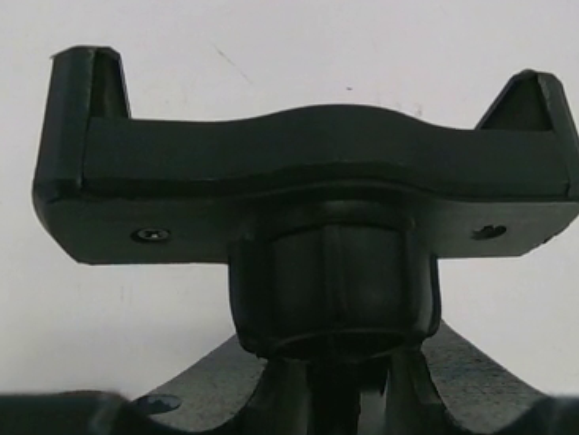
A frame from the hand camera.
Is the black phone stand at (315, 166) in excess of 20 cm from the lens?
Answer: No
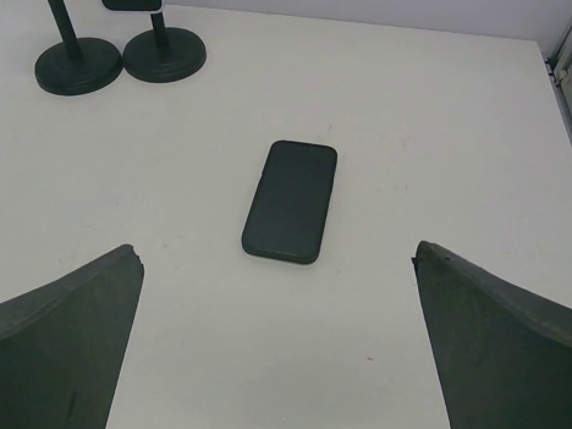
Is the spot at pixel (274, 54) in excess of 30 cm from the lens?
Answer: Yes
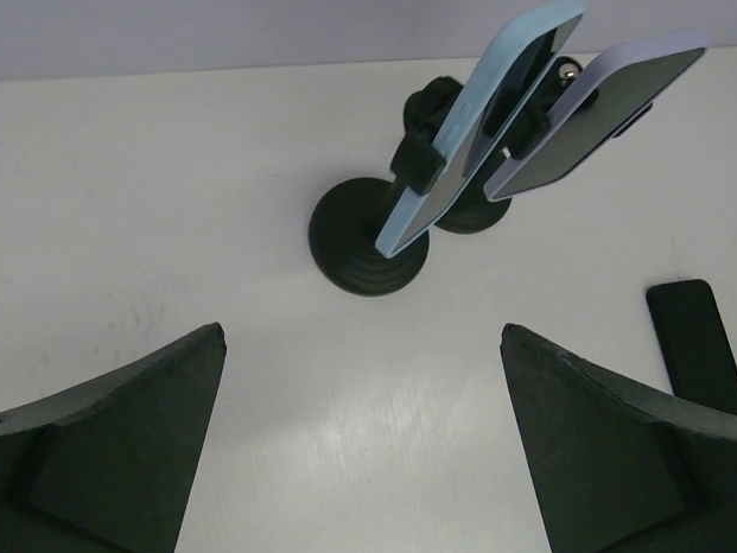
Is the spot at pixel (690, 377) in excess of 21 cm from the lens?
Answer: Yes
